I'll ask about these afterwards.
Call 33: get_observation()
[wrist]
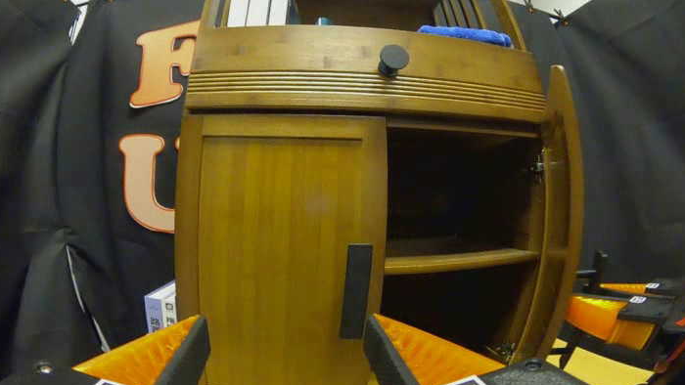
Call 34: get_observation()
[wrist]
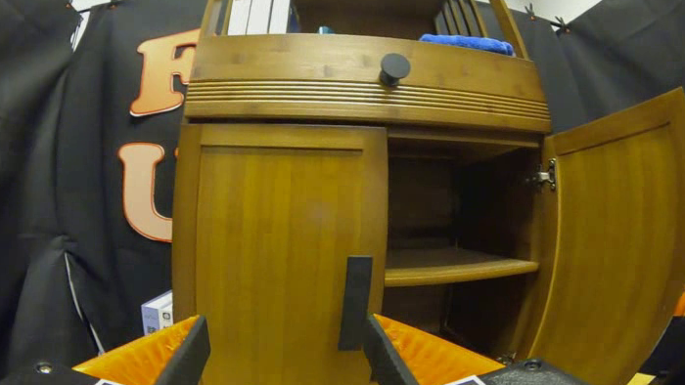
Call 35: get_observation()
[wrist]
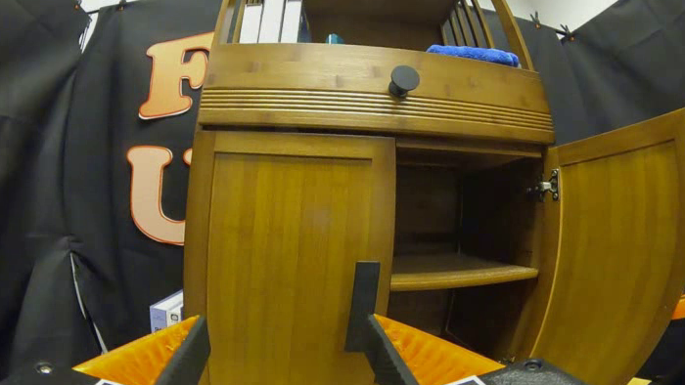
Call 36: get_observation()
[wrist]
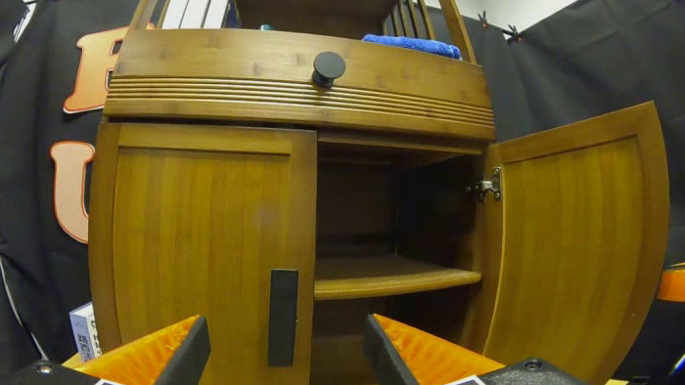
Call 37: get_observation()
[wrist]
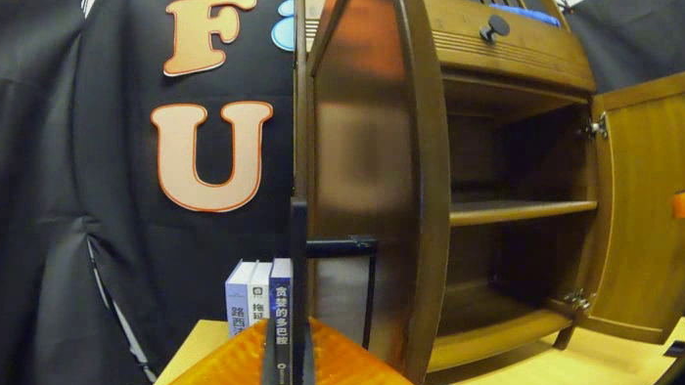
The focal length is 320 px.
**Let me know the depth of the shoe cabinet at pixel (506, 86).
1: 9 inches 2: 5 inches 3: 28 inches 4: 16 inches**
4: 16 inches

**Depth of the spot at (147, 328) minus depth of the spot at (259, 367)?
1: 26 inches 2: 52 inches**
1: 26 inches

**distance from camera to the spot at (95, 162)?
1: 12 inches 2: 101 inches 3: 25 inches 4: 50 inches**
3: 25 inches

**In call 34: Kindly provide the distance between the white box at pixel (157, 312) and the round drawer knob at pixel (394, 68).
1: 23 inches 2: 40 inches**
1: 23 inches

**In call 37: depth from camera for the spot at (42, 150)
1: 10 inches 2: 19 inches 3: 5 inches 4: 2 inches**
2: 19 inches

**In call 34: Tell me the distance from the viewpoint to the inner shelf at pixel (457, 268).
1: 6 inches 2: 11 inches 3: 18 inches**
3: 18 inches

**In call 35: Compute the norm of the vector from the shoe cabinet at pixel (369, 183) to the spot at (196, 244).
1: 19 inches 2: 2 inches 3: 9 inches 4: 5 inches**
3: 9 inches

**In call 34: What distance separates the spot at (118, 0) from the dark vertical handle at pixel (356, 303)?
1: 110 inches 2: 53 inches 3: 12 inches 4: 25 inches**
2: 53 inches

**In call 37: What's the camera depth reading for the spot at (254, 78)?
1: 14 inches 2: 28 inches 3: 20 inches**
2: 28 inches

